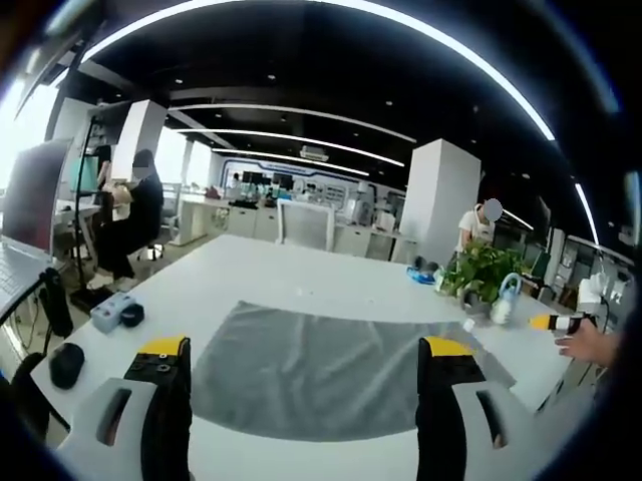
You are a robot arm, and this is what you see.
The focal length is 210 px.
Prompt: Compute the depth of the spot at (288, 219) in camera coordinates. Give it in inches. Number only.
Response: 58

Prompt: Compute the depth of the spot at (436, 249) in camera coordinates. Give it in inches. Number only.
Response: 124

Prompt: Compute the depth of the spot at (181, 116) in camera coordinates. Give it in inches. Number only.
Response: 154

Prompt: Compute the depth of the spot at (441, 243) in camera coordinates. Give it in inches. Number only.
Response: 123

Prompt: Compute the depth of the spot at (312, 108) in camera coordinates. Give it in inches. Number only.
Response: 140

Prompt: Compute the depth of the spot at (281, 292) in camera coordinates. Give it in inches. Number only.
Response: 25

